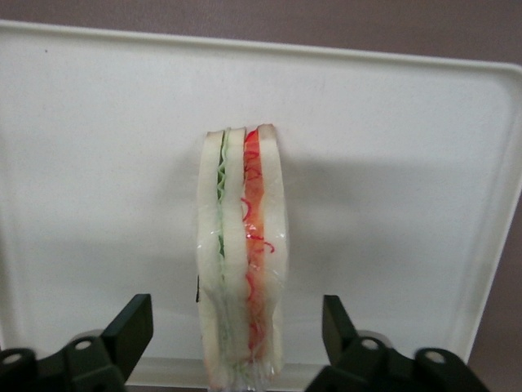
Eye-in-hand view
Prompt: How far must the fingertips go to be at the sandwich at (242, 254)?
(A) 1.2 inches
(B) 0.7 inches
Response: (A) 1.2 inches

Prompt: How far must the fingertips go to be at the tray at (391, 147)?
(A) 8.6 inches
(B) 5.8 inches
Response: (B) 5.8 inches

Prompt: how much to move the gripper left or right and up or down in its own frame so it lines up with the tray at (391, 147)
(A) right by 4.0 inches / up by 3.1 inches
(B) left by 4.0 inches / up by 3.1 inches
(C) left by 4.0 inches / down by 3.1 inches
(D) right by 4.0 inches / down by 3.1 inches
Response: (A) right by 4.0 inches / up by 3.1 inches

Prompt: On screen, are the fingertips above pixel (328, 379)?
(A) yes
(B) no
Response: (A) yes

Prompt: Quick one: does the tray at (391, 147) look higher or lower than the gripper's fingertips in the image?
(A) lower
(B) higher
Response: (B) higher

